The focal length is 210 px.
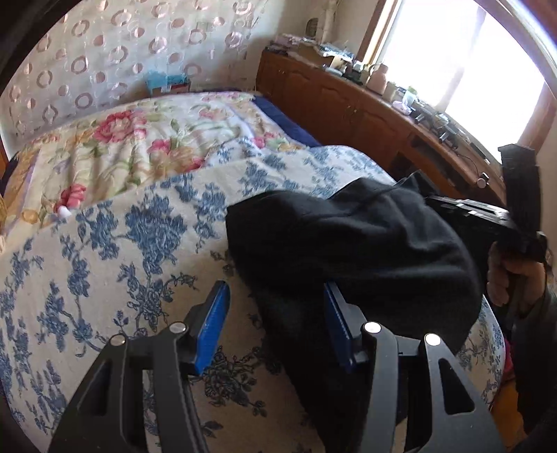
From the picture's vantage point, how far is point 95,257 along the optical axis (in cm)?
11.6

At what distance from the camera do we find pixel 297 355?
0.338ft

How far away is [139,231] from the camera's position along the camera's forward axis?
0.140m

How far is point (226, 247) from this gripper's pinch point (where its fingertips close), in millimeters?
48

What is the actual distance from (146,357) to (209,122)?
35.42 inches

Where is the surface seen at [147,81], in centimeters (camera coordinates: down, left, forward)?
(-112.4, 97.3, 108.5)

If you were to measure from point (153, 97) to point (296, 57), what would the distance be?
1110mm

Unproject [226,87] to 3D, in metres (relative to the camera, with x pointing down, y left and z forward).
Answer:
(-1.268, 0.447, 1.553)

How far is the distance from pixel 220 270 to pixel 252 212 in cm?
4.5

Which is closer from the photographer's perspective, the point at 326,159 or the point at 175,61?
the point at 326,159

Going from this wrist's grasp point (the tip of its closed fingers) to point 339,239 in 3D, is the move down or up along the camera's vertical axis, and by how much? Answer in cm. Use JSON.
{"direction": "up", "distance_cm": 3.1}

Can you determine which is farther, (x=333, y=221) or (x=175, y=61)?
(x=175, y=61)

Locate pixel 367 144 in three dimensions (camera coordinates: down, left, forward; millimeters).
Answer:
(-529, -550, 1142)

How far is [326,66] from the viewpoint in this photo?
114.4cm

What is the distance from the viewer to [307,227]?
0.119 meters

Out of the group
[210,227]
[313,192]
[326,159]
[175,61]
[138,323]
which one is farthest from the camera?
[175,61]

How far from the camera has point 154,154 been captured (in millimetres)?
576

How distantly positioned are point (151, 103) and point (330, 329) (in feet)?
3.792

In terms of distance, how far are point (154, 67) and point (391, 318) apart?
74.54 inches

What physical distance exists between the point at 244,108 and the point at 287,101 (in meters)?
0.771

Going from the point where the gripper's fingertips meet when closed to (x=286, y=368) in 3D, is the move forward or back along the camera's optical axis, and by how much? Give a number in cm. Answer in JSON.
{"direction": "back", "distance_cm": 2.2}

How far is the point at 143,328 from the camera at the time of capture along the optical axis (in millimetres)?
102

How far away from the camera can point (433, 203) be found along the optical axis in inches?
7.85

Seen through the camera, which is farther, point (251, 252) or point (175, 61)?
point (175, 61)

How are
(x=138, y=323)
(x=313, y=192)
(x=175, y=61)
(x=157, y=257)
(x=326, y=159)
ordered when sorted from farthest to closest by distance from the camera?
(x=175, y=61)
(x=326, y=159)
(x=313, y=192)
(x=157, y=257)
(x=138, y=323)

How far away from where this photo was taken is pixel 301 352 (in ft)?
0.334

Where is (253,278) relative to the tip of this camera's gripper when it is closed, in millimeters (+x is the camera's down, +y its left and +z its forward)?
(-5, 15, 5)
